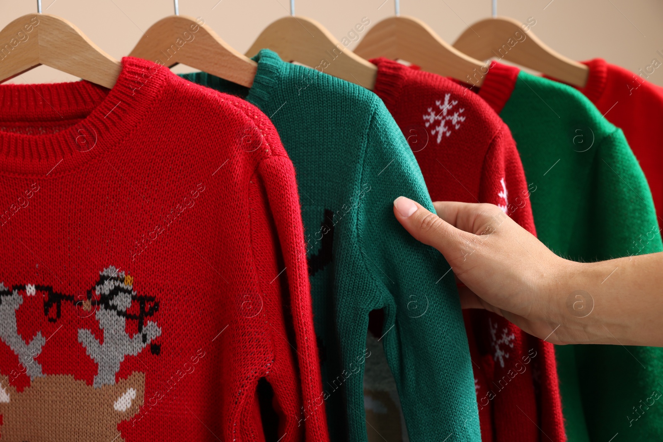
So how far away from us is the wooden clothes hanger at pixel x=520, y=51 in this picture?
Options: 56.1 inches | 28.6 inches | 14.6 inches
28.6 inches
